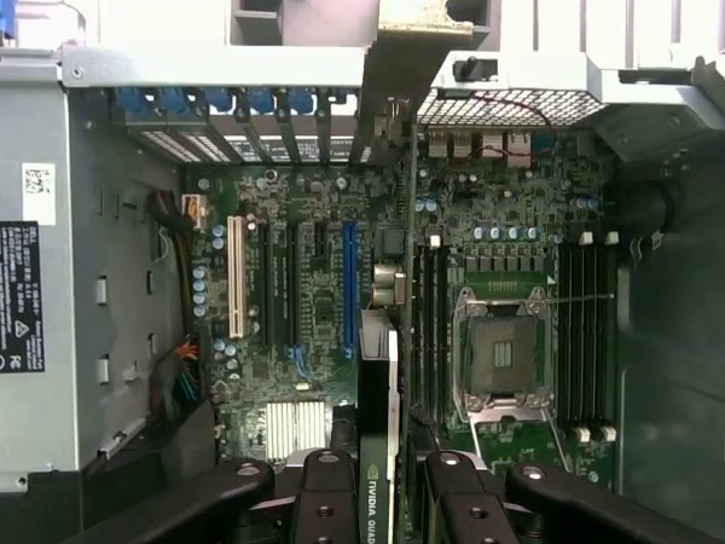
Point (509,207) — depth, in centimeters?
It's 36.1 centimeters away.

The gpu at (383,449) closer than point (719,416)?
yep

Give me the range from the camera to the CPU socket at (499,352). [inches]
14.2 inches from the camera.

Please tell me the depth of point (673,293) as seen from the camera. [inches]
Estimated at 12.2 inches.

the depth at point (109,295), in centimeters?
Approximately 23.4 centimeters.

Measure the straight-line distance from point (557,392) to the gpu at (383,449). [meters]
Looks like 0.283 meters.

